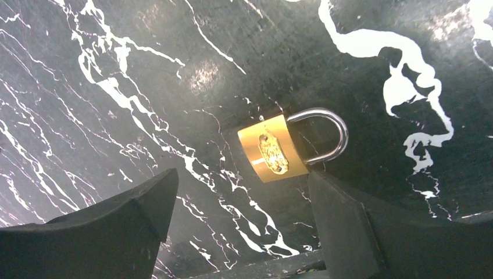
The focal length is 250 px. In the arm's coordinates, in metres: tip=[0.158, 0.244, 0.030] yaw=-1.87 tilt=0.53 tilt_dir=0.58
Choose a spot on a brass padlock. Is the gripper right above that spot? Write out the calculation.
Brass padlock: at (278, 163)
Spot straight below the gripper: (246, 154)
Offset right in the picture ≈ 0.025 m
Offset up in the picture ≈ 0.010 m (as if seen from straight overhead; perspective puts the point's pixel below the landing spot)
Picture right, in the arm's axes = (cos(yaw), sin(yaw)) = (cos(-1.87), sin(-1.87)) = (-0.295, -0.956)
Picture up, in the arm's axes = (-sin(yaw), cos(yaw)) = (0.956, -0.295)
Move = offset right * picture right + offset up * picture up = 0.025 * (-0.295, -0.956) + 0.010 * (0.956, -0.295) = (0.002, -0.027) m
Goal = tip + move = (0.158, 0.244) + (0.002, -0.027) = (0.160, 0.217) m
Distance to move = sqrt(0.002^2 + (-0.027)^2) = 0.027 m
Lined up (within 0.02 m)? 0.027 >= 0.02, so no
